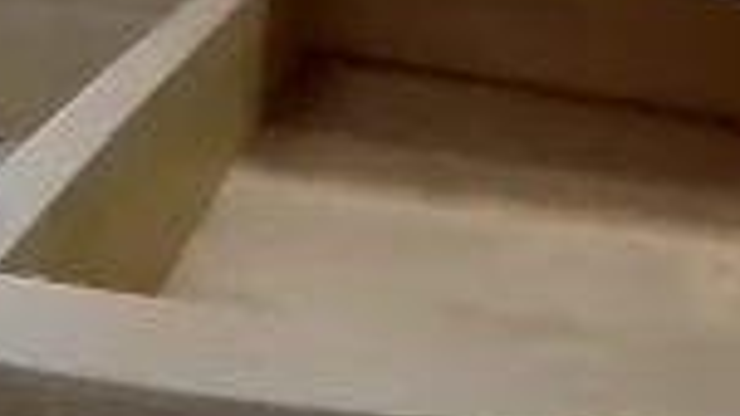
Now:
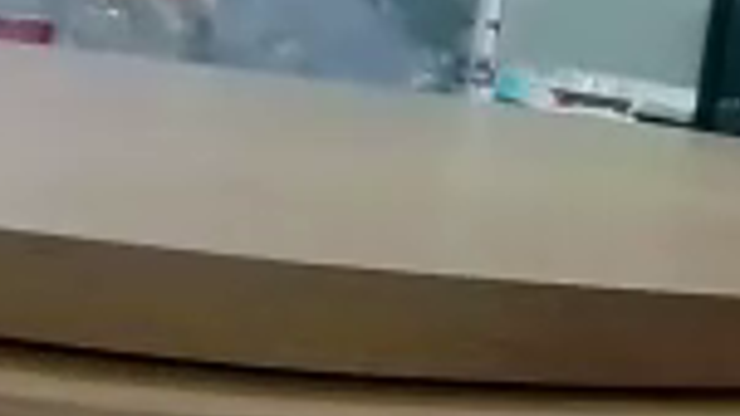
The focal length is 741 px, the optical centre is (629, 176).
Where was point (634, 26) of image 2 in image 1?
out of view
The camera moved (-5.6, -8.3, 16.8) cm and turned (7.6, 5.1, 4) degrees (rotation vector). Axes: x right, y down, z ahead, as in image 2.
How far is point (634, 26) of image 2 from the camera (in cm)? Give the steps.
Same point in image 1: out of view, so can't triangulate
Depth by eye ≈ 229.8 cm
